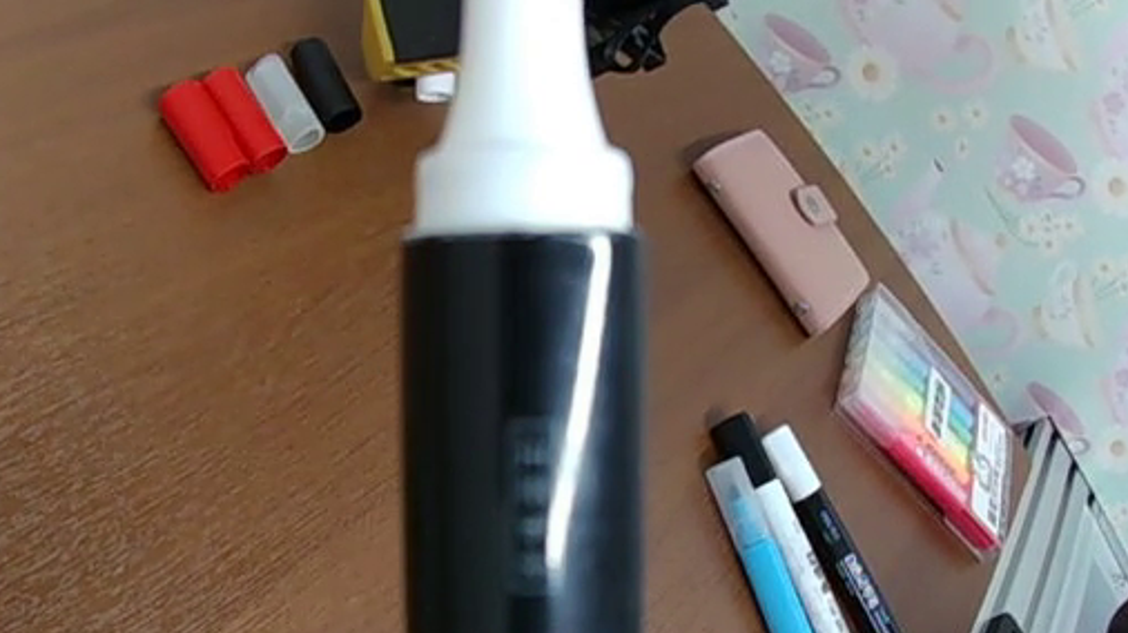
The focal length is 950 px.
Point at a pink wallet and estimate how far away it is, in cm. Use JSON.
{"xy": [776, 219], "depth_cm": 45.7}
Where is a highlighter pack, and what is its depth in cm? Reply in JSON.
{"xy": [924, 411], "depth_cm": 46.1}
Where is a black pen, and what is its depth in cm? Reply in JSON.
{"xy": [522, 524], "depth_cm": 5.1}
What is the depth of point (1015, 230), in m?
0.571
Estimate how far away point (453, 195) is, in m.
0.055
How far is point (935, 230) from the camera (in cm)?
60.7
